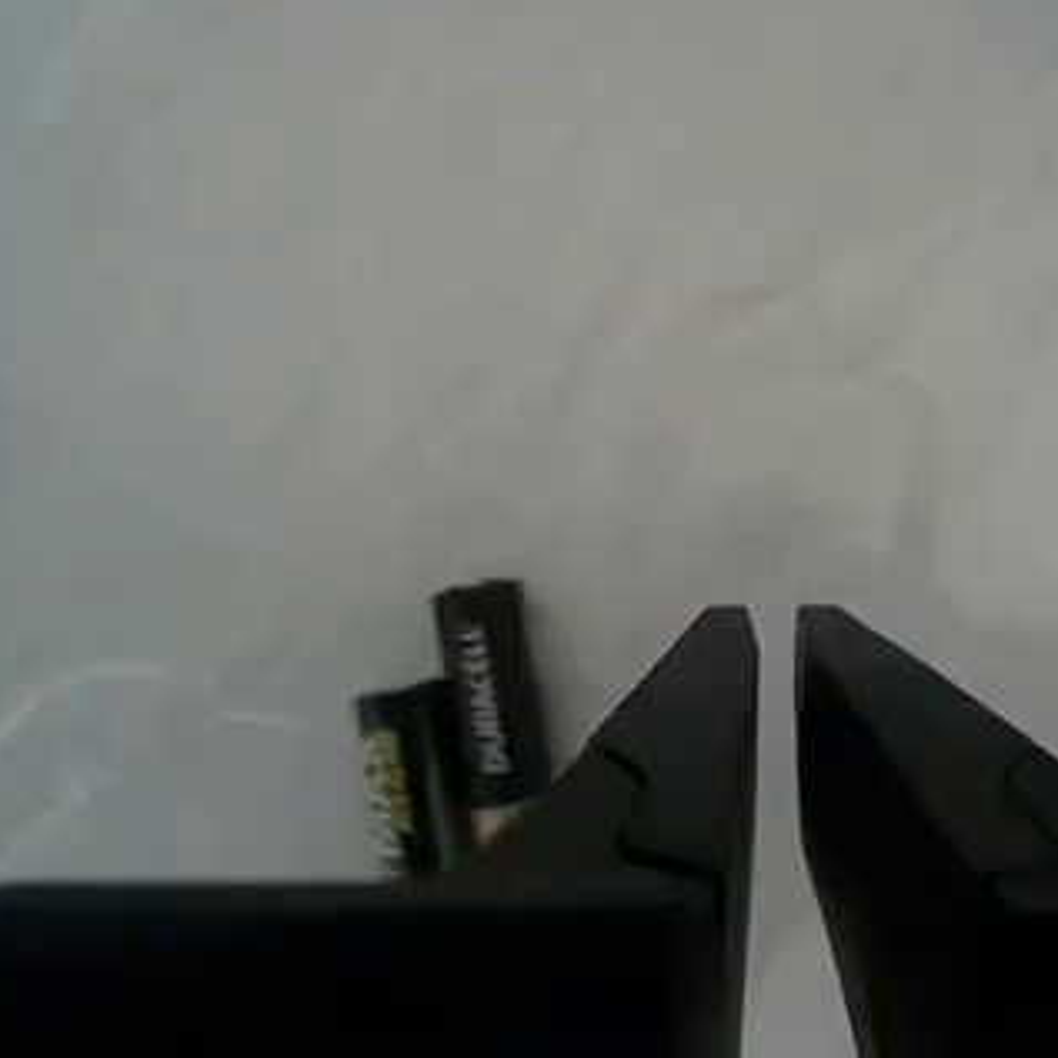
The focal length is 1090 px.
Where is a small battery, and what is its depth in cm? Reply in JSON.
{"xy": [505, 762], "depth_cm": 15.3}
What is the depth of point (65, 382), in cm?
17.8
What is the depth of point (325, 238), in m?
0.179
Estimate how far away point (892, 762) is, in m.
0.073
